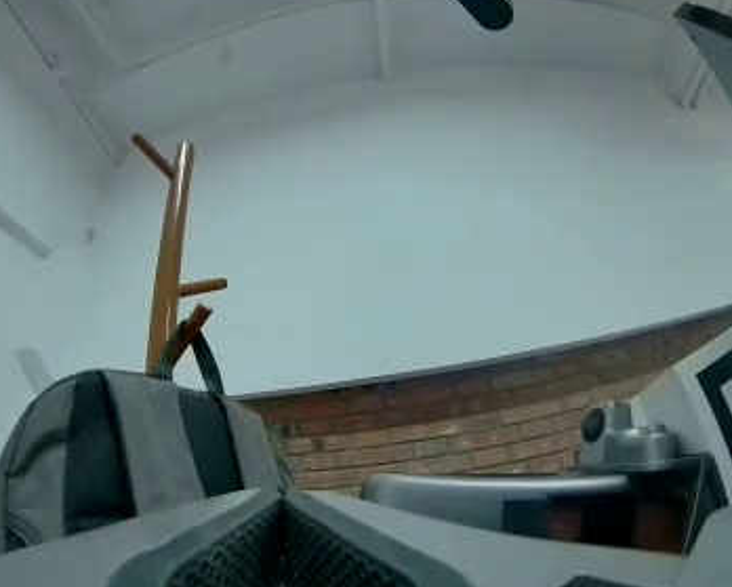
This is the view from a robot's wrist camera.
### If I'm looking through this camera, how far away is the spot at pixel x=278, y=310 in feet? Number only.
3.4

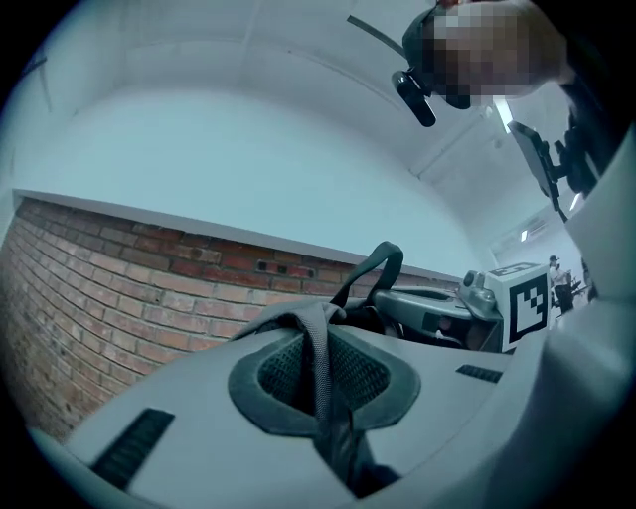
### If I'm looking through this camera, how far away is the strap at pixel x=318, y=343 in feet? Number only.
0.3

